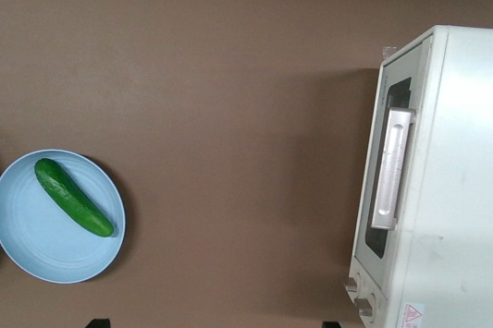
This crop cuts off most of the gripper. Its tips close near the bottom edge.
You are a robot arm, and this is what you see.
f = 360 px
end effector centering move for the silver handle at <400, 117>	0.174 meters right, 0.111 meters up
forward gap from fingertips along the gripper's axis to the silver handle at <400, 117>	0.241 meters
